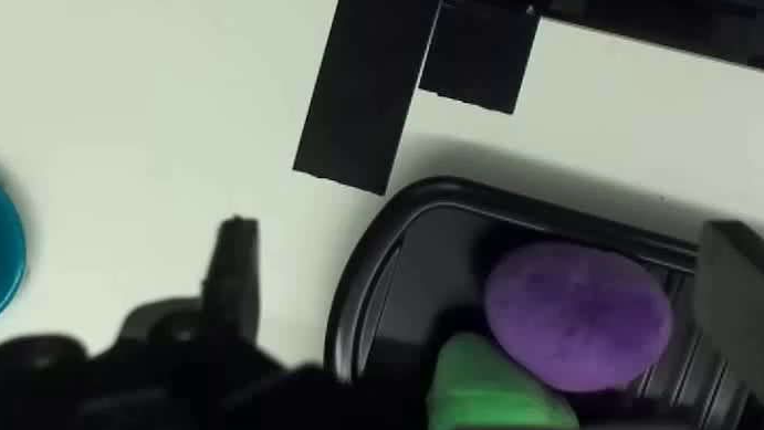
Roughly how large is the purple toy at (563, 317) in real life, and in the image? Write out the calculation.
Actual size ≈ 8.1 cm
Edges: (487, 317), (671, 317)
Size in pixels = 671 - 487 = 184 px
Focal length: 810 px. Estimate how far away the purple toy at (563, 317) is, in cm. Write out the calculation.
Depth = focal length * actual size / size in pixels = 810 * 8.1 / 184 = 35.7 cm
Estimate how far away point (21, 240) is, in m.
0.443
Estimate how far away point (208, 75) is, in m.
0.432
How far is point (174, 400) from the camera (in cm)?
10.8
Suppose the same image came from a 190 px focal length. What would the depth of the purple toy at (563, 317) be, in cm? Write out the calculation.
Depth = focal length * actual size / size in pixels = 190 * 8.1 / 184 = 8.4 cm
